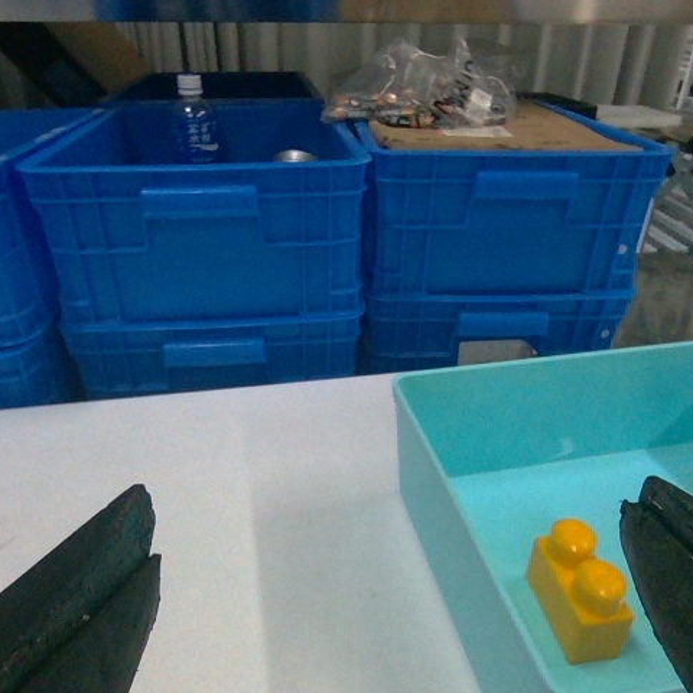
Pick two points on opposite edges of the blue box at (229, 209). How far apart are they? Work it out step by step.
Real span ≈ 29.2 cm
Endpoints: (41, 218), (360, 204)
Apparent span = √((360 − 41)² + (218 − 204)²) = 319 px
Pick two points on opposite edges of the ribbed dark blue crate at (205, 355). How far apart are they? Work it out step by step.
Real span ≈ 29.2 cm
Endpoints: (77, 362), (355, 348)
Apparent span = √((355 − 77)² + (362 − 348)²) = 278 px
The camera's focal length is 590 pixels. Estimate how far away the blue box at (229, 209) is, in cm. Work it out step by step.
Depth = focal length × real span ÷ apparent span = 590 × 29.2 ÷ 319 = 54.0 cm
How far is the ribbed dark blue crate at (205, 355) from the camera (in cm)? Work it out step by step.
Depth = focal length × real span ÷ apparent span = 590 × 29.2 ÷ 278 = 62.0 cm
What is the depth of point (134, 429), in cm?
52.7
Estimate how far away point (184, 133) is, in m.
0.802
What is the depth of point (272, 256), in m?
0.570
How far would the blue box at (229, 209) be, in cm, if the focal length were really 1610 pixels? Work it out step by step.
Depth = focal length × real span ÷ apparent span = 1610 × 29.2 ÷ 319 = 147.4 cm
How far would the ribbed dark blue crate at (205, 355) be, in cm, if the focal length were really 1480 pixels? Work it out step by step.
Depth = focal length × real span ÷ apparent span = 1480 × 29.2 ÷ 278 = 155.5 cm
